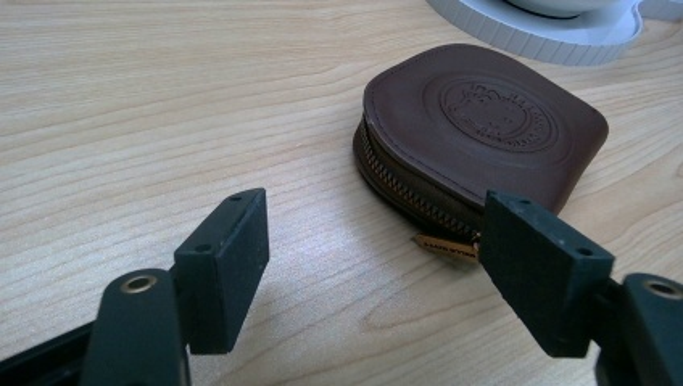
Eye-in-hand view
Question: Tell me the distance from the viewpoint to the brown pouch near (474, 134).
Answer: Roughly 13.0 centimeters.

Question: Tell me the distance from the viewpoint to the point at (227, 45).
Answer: Roughly 19.1 centimeters.

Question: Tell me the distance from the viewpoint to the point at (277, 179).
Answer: Roughly 14.3 centimeters.

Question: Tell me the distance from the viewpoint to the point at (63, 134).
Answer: Roughly 14.0 centimeters.

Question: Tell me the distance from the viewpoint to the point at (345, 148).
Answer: Roughly 15.9 centimeters.

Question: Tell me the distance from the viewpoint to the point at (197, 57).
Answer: Roughly 18.1 centimeters.

